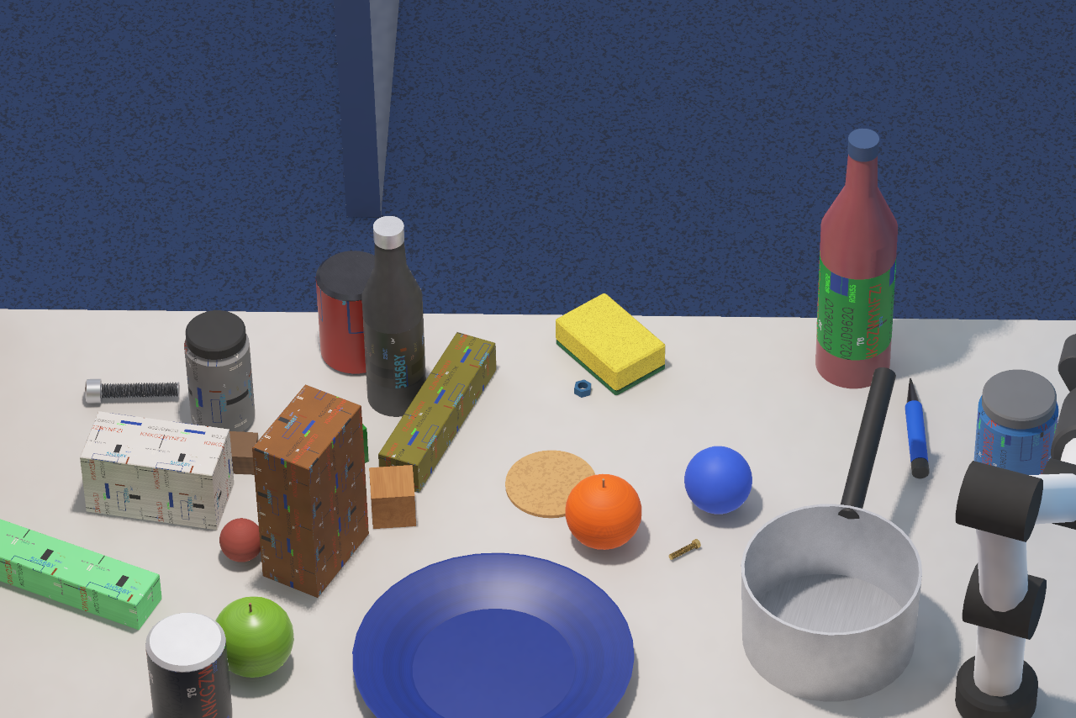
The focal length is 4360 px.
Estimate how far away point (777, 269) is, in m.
5.79
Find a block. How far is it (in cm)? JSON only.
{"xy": [243, 451], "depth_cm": 431.7}
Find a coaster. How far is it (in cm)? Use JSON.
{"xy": [545, 482], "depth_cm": 430.9}
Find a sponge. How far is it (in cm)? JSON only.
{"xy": [610, 344], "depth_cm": 440.7}
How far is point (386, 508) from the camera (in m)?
4.25
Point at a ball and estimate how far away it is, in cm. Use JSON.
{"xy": [718, 480], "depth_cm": 423.3}
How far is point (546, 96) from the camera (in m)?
6.05
